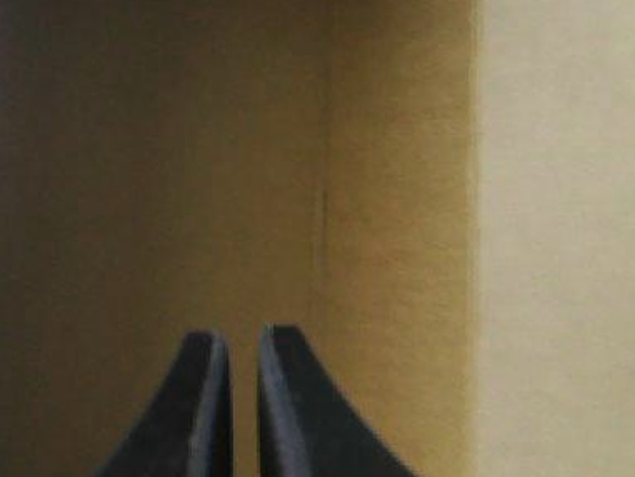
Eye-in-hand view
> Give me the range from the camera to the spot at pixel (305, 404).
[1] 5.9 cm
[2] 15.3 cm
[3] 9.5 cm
[3]
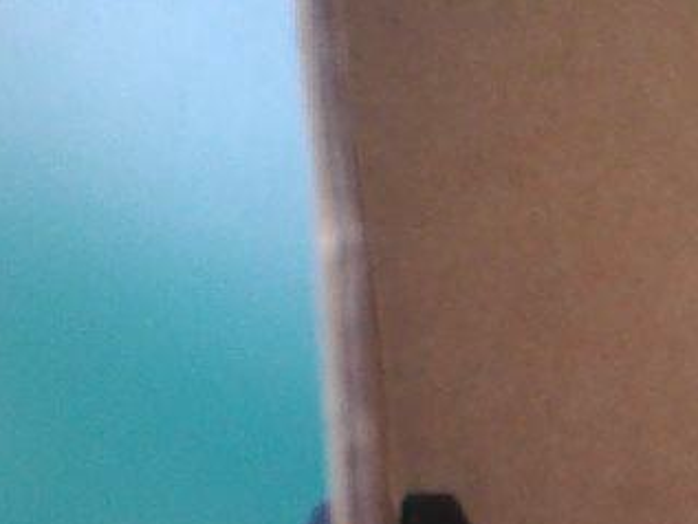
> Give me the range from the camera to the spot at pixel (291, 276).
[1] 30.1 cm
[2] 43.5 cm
[2]
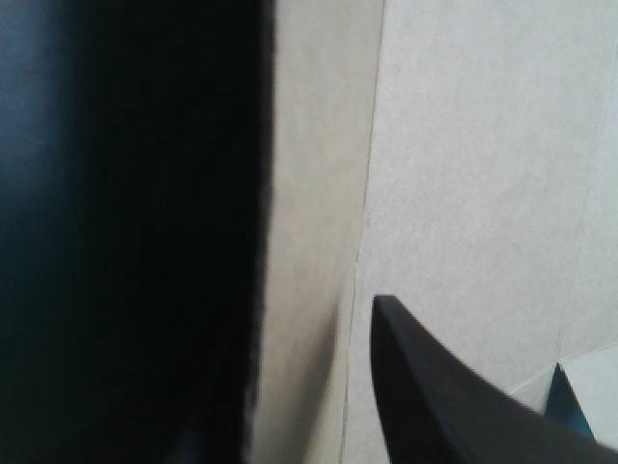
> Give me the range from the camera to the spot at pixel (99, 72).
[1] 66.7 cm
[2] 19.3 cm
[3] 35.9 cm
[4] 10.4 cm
[4]
